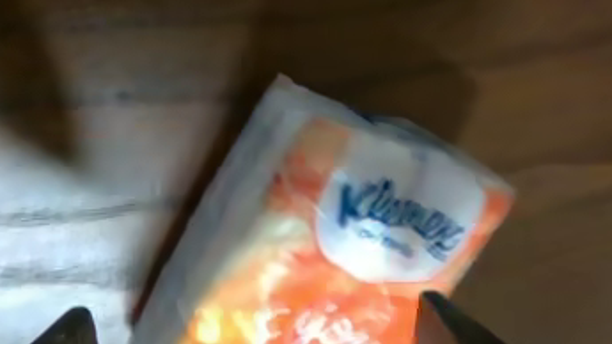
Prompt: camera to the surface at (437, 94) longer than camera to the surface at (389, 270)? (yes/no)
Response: yes

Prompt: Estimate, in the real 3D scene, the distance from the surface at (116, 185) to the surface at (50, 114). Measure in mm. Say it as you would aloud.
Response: twenty millimetres

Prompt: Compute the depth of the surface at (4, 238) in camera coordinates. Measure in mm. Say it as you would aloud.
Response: one hundred eleven millimetres

